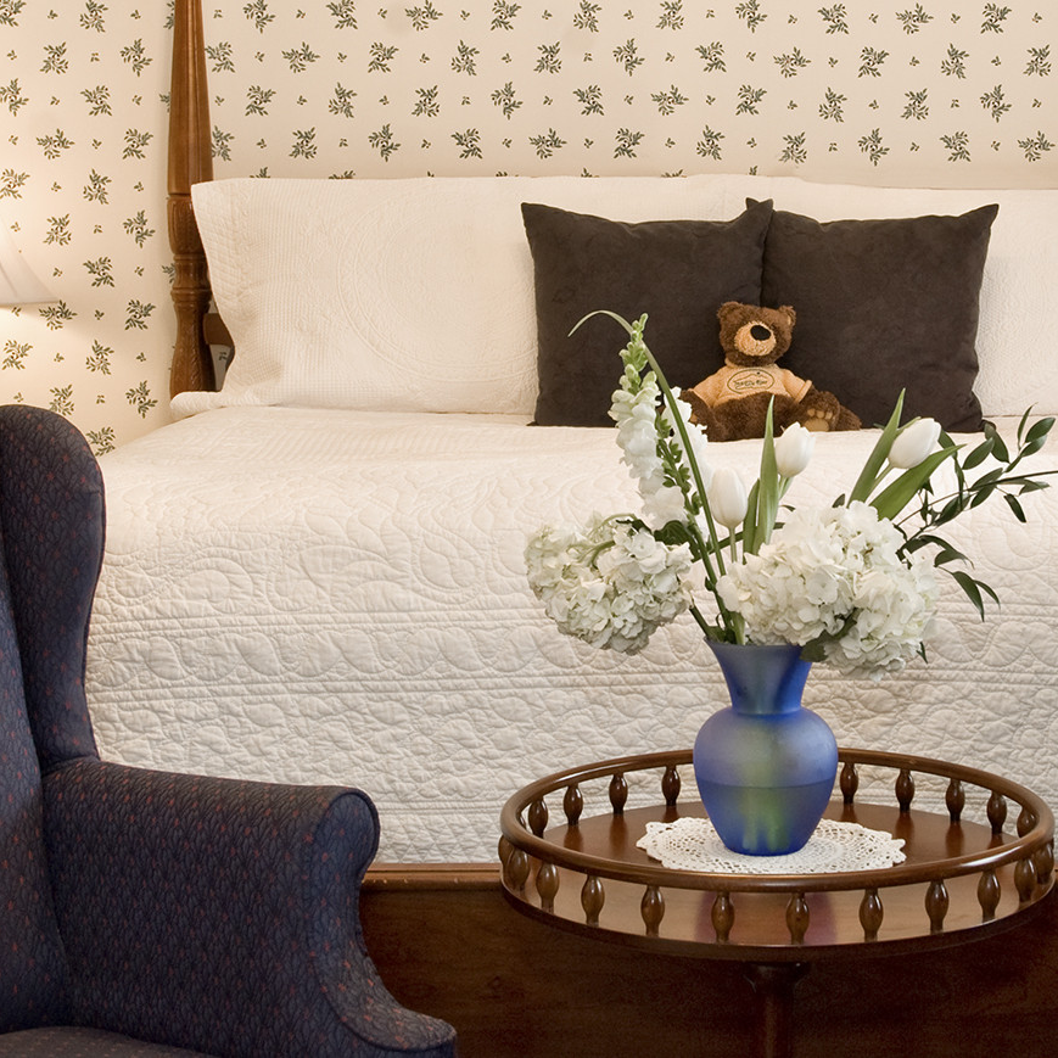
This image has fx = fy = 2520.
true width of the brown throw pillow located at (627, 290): 38 cm.
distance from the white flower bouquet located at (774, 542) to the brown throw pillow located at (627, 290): 158 cm.
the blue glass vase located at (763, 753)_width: 12 cm.
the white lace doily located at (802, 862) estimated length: 23 cm.
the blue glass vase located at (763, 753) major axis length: 18 cm.
